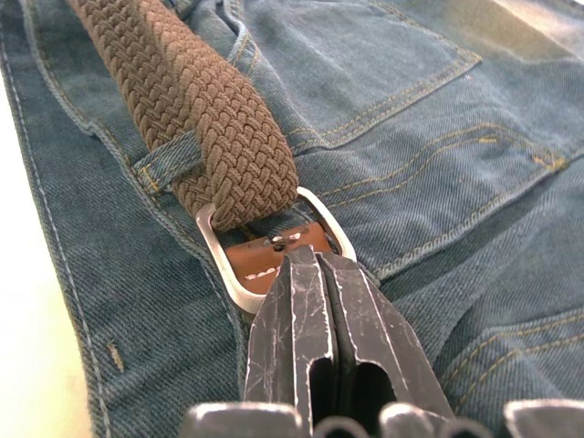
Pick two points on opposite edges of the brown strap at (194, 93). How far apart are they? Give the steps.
Physical size ≈ 3.8 cm
Opposite edges: (137, 126), (237, 70)
Apparent size = √((237 − 137)² + (126 − 70)²) = 115 px
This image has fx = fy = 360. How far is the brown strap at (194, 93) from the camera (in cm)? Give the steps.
Distance from the camera = focal length × physical size ÷ apparent size = 360 × 3.8 ÷ 115 = 11.9 cm
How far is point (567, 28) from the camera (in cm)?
27.9
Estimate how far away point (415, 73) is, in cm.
20.6
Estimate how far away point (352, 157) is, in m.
0.145
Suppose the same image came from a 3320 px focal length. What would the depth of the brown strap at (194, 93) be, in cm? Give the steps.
Distance from the camera = focal length × physical size ÷ apparent size = 3320 × 3.8 ÷ 115 = 109.7 cm
